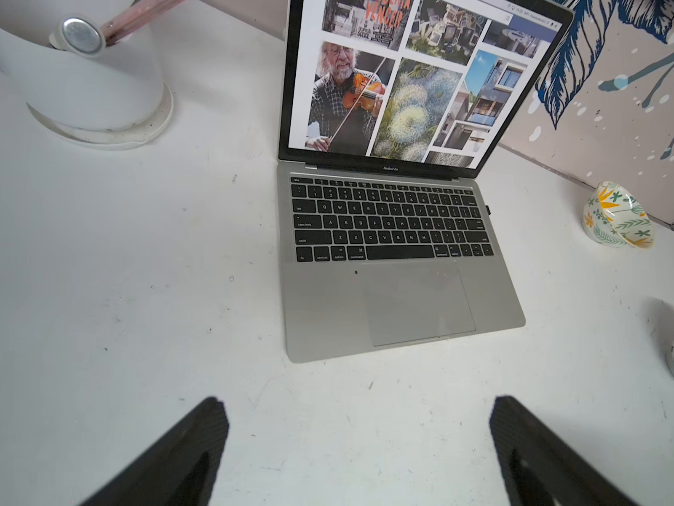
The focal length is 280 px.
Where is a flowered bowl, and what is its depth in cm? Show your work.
Position in the image: (622, 211)
Opposite edges: (583, 213), (647, 216)
Size in pixels = sqrt((647 - 583)^2 + (216 - 213)^2) = 64 px
True size: about 11.5 cm
Depth = focal length * true size / size in pixels = 280 * 11.5 / 64 = 50.3 cm
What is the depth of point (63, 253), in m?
0.242
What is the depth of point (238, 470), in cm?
22.5
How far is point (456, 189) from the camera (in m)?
0.427
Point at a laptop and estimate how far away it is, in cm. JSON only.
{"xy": [409, 78], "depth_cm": 31.0}
